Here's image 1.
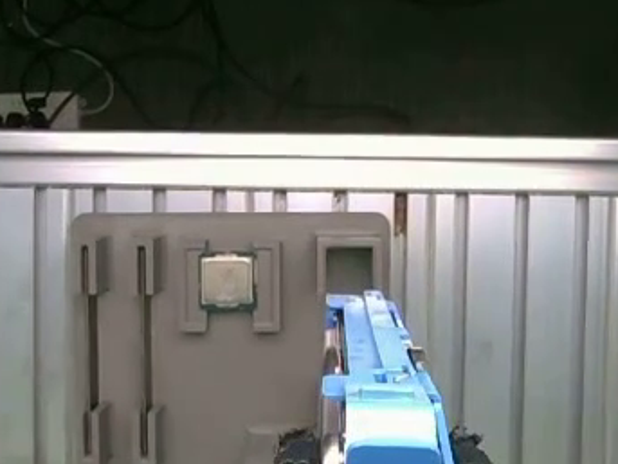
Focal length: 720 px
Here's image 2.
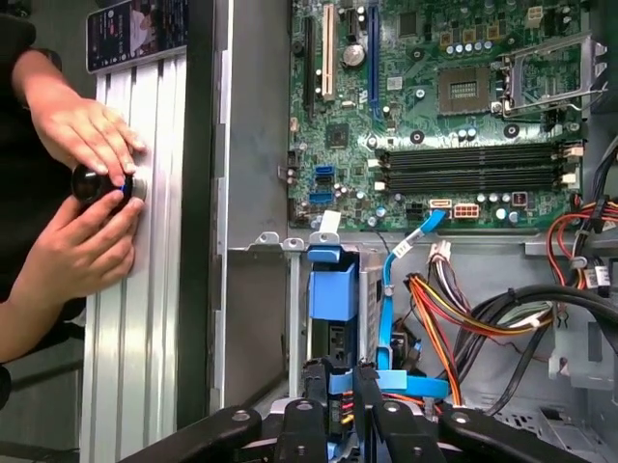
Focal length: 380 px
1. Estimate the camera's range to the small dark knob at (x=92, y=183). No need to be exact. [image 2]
414 mm from the camera.
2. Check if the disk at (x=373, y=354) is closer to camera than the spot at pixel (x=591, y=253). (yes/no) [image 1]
Yes.
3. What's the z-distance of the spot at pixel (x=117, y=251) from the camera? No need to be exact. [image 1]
It's about 462 mm away.
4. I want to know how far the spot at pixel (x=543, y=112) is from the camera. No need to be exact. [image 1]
It's 1286 mm away.
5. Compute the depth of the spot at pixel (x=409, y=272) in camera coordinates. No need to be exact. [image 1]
The camera is 474 mm from the spot at pixel (x=409, y=272).
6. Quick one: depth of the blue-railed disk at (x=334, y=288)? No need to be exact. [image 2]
212 mm, roughly.
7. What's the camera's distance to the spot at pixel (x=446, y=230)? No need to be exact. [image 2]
I'd estimate 335 mm.
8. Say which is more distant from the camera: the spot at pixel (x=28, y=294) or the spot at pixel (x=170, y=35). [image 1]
I'd go with the spot at pixel (x=170, y=35).
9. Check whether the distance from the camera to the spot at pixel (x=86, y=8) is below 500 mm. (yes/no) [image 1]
No.
